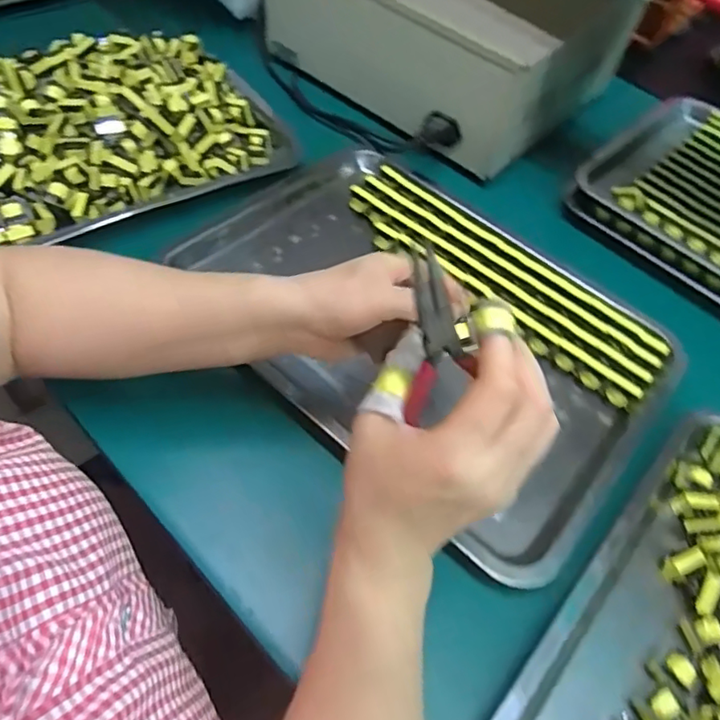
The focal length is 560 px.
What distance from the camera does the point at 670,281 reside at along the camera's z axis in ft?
1.890

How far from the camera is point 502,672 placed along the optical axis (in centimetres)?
34.8

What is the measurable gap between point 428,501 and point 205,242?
0.354 meters

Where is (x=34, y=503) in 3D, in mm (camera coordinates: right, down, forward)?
(-153, 67, 262)

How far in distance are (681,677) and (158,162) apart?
0.569 meters

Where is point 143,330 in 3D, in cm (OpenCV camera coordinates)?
(-13.3, -1.8, 34.3)

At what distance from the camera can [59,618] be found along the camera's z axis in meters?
0.232

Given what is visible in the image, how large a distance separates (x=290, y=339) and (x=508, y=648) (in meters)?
0.241

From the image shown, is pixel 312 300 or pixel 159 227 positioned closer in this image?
pixel 312 300

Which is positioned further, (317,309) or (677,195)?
(677,195)

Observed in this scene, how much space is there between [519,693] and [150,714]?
7.73 inches

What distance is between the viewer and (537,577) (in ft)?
1.165

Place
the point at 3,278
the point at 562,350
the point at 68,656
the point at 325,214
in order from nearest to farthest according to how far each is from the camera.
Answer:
the point at 68,656
the point at 3,278
the point at 562,350
the point at 325,214

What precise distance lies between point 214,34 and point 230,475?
70.9 centimetres

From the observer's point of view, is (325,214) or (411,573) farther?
(325,214)

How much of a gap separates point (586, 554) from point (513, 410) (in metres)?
0.189

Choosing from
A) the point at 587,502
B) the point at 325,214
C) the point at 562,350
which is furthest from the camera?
the point at 325,214

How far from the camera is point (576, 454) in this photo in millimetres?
441

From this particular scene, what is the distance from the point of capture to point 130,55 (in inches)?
21.84

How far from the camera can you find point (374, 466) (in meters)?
0.256

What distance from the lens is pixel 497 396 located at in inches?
9.42

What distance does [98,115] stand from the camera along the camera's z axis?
506 millimetres

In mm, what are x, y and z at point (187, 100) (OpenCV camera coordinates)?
(-166, -251, 538)
